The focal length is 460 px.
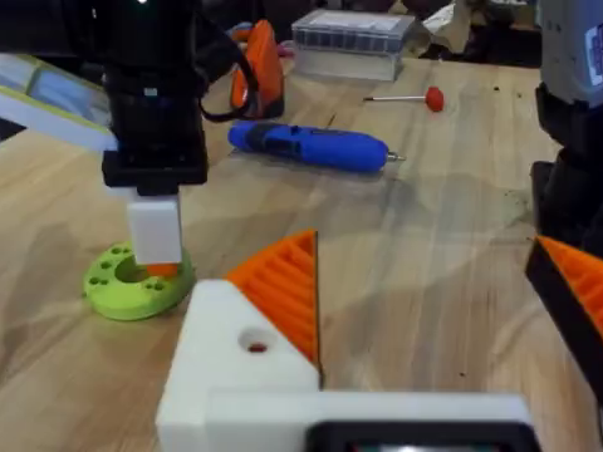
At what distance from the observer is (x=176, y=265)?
1.266ft

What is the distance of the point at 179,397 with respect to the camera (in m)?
0.126

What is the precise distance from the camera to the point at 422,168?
1.857 feet

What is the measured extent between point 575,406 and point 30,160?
650 millimetres

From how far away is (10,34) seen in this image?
0.254 meters

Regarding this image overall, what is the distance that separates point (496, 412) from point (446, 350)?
26.1 centimetres

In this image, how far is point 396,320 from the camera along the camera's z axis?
14.60 inches

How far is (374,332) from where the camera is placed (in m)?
0.362

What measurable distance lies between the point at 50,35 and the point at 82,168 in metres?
0.359

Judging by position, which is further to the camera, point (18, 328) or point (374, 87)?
point (374, 87)

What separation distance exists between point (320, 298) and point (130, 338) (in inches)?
6.19

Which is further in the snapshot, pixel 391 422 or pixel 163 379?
pixel 163 379

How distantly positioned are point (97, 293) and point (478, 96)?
2.132 ft

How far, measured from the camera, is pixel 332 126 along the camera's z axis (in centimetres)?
67.2

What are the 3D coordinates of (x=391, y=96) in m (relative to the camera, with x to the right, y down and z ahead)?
(0.149, -0.215, 0.756)

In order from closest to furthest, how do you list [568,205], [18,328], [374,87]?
1. [18,328]
2. [568,205]
3. [374,87]

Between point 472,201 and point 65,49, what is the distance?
41.3 centimetres

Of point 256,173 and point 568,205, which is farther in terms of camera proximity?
point 256,173

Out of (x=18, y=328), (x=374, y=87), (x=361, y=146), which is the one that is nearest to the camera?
(x=18, y=328)

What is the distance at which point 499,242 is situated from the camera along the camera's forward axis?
1.468 ft

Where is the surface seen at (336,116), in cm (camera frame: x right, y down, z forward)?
(5.3, -16.8, 70.0)

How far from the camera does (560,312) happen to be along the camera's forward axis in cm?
17.0

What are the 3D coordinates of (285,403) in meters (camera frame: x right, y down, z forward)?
(-0.004, 0.043, 0.111)
